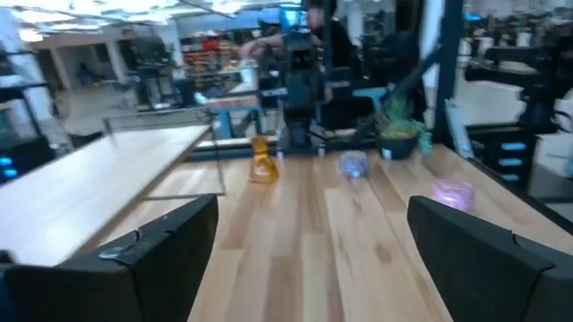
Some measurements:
**How far away is the patterned holder at <452, 191> from the hand's fingertips? I need it in centimetres.**
44.8 centimeters

